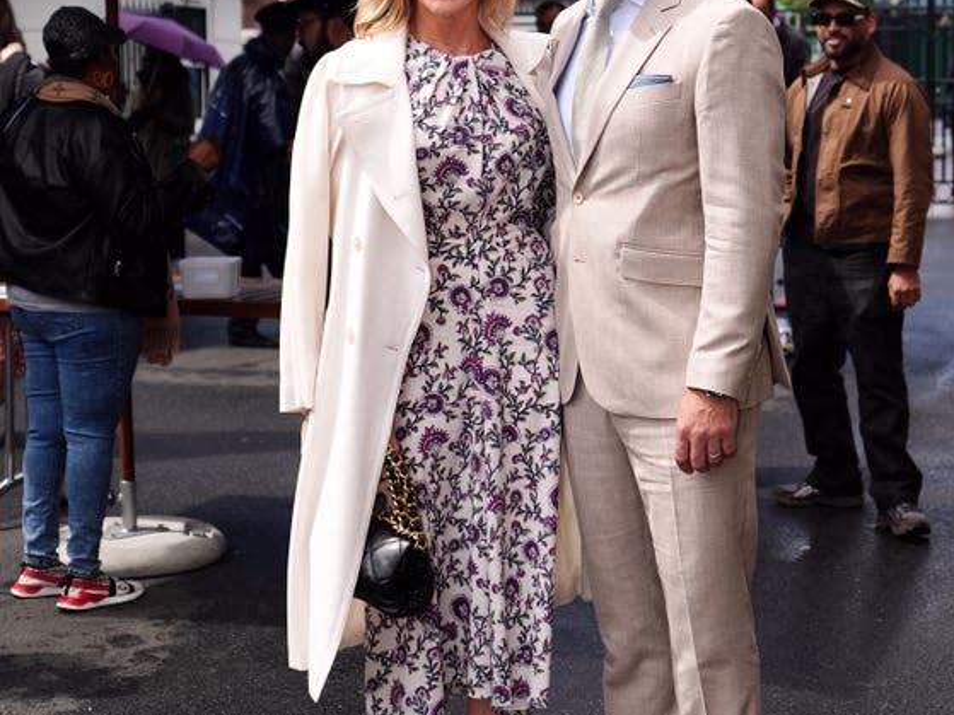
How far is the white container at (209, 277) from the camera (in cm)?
663.7
